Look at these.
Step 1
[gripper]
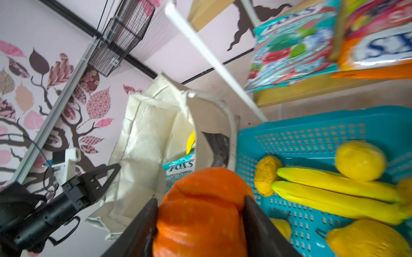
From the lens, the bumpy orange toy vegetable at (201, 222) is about 6.8 centimeters away.
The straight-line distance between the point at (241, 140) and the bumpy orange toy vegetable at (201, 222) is 27.3 centimeters.
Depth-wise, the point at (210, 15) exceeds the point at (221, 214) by 7.0 centimeters.
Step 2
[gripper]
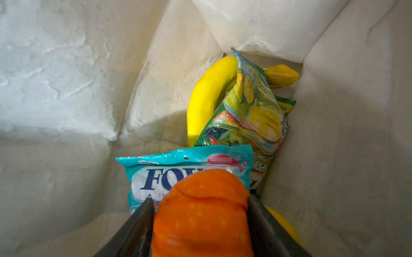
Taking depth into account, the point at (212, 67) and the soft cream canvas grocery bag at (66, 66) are 13.6 centimeters apart.
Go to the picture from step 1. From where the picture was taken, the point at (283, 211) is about 30.5 centimeters away.
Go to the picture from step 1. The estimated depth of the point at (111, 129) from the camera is 71.4 centimeters.
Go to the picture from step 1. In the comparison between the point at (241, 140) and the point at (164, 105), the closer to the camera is the point at (241, 140).
